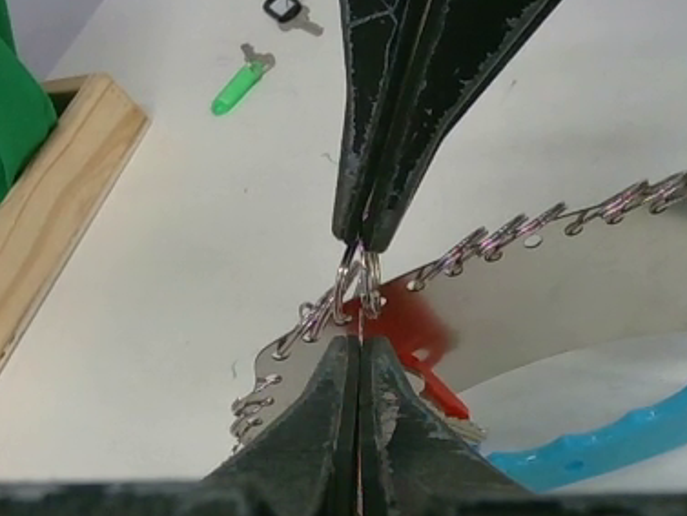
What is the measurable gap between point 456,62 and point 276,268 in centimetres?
28.0

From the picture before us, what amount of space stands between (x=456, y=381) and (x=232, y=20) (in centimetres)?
46.4

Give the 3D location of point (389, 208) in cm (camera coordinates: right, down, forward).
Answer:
(0.9, -1.0, 14.4)

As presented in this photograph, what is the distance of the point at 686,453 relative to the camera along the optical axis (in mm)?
238

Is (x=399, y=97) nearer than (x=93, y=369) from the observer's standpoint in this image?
Yes

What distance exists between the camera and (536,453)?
0.231 meters

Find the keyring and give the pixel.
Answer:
(283, 8)

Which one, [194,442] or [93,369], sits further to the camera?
[93,369]

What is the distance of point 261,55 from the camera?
52.0 cm

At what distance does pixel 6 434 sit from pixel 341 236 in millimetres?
342

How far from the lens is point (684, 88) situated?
1.072 feet

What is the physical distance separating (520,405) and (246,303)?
16.5 centimetres

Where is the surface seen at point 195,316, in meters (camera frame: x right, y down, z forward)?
(-0.081, 0.032, 0.397)

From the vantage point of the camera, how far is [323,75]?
471 millimetres

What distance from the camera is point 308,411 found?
0.334 ft

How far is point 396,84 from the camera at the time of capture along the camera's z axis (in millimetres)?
123

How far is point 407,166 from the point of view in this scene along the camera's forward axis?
0.444 feet

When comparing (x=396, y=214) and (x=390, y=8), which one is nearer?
(x=390, y=8)
